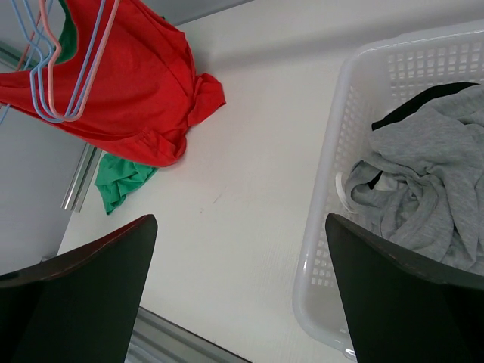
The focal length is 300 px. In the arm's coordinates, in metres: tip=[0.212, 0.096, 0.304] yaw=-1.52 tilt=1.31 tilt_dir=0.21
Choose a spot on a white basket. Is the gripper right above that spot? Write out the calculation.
White basket: at (387, 72)
Spot straight below the gripper: (360, 271)
Offset right in the picture: about 0.084 m
Offset up in the picture: about 0.230 m
Picture right, in the arm's axes = (cos(yaw), sin(yaw)) = (cos(-1.52), sin(-1.52)) = (0.051, -0.999)
Picture up, in the arm's axes = (-sin(yaw), cos(yaw)) = (0.999, 0.051)
Move = offset right * picture right + offset up * picture up = 0.084 * (0.051, -0.999) + 0.230 * (0.999, 0.051) = (0.234, -0.072) m
New position = tip + move = (0.212, 0.096) + (0.234, -0.072) = (0.446, 0.024) m
Distance to move = sqrt(0.234^2 + (-0.072)^2) = 0.245 m
Lined up (within 0.02 m)? 0.245 >= 0.02, so no
